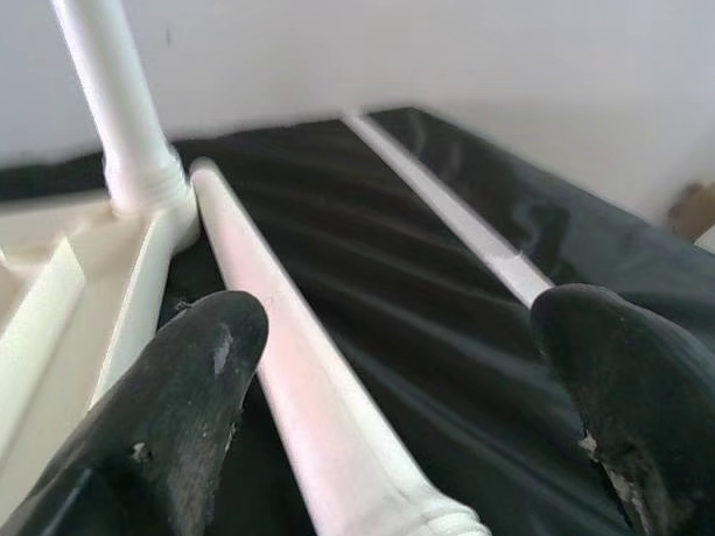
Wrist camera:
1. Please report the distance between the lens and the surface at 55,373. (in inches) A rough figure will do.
The depth is 9 in.
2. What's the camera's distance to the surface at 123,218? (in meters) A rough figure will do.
The depth is 0.31 m.
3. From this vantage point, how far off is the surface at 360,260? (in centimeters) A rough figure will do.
That's 32 cm.
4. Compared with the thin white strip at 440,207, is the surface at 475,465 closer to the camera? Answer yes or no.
yes
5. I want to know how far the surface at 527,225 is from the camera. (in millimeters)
Roughly 372 mm.
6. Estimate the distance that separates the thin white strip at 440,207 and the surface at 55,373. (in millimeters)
Approximately 300 mm.
